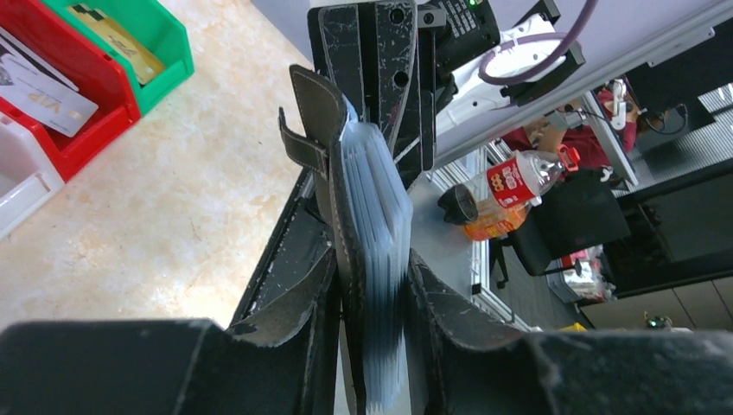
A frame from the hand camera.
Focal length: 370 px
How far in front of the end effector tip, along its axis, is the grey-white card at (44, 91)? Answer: Approximately 10.1 inches
